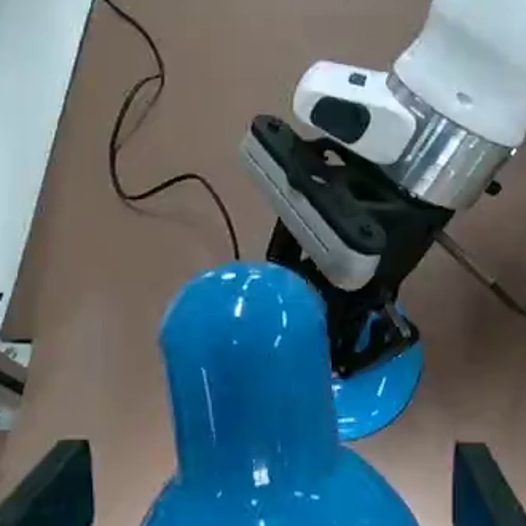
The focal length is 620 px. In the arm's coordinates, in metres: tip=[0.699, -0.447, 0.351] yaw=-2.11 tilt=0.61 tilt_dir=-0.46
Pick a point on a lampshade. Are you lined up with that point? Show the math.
Lampshade: at (276, 498)
Spot straight below the gripper: (276, 451)
Gap right in the image ≈ 0.001 m
Gap up in the image ≈ -0.011 m
Image right, in the arm's axes = (cos(yaw), sin(yaw)) = (cos(-2.11), sin(-2.11)) = (-0.513, -0.858)
Image up, in the arm's axes = (-sin(yaw), cos(yaw)) = (0.858, -0.513)
Move = gap right × image right + gap up × image up = 0.001 × (-0.513, -0.858) + (-0.011) × (0.858, -0.513) = (-0.010, 0.005) m
New position = tip + move = (0.699, -0.447) + (-0.010, 0.005) = (0.689, -0.442) m
Distance to move = √((-0.010)² + 0.005²) = 0.011 m
Lined up (within 0.02 m)? 0.011 < 0.02, so yes
